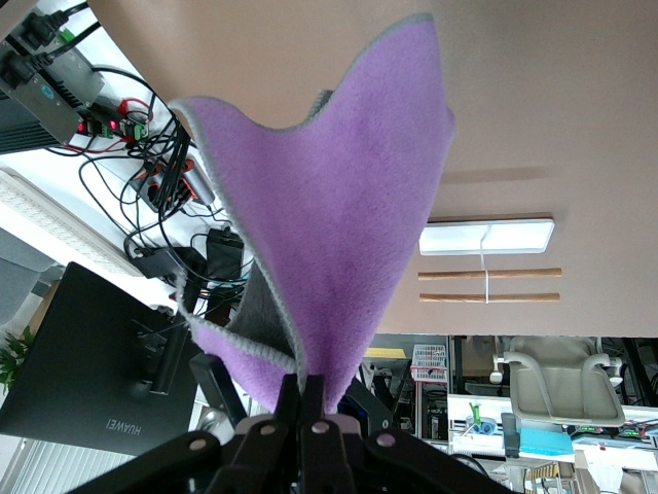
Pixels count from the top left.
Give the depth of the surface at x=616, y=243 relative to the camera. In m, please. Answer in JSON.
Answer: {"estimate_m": 0.698}
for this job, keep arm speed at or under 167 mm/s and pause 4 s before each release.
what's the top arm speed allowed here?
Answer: the arm can go up to 167 mm/s.
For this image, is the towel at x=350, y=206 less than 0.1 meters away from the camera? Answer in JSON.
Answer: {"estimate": false}
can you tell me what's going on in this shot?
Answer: a black gripper is holding up a purple cloth with a grey underside in a cluttered workspace with a monitor, tangled cables and an office chair.
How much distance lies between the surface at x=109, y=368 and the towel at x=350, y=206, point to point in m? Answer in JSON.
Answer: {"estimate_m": 0.787}
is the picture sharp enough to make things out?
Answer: yes, mostly sharp and clear
